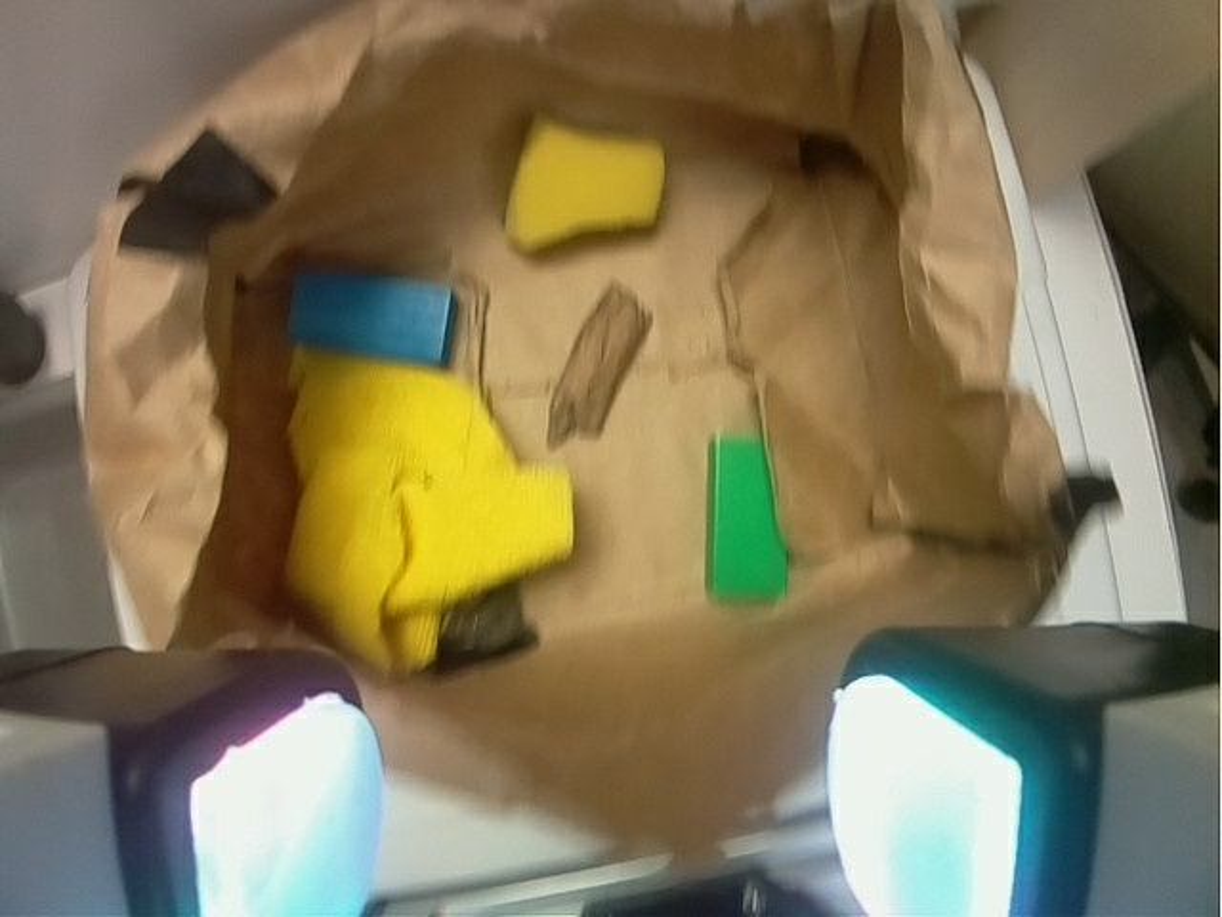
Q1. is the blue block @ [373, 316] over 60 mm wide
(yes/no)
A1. No.

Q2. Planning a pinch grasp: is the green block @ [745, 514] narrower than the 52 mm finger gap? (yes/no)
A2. Yes.

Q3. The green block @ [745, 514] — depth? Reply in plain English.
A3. Looking through the camera, the green block @ [745, 514] is about 243 mm away.

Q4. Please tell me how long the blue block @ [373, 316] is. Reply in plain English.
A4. Based on the photo, the length of the blue block @ [373, 316] is estimated at 65 mm.

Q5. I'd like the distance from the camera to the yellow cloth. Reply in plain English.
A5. As far as I can tell, the yellow cloth is 221 mm from the camera.

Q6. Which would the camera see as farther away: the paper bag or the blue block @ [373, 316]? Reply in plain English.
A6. For the paper bag versus the blue block @ [373, 316], the deeper object is the blue block.

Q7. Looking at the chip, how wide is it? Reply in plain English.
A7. To fit around the chip, the fingers should spread 23 mm.

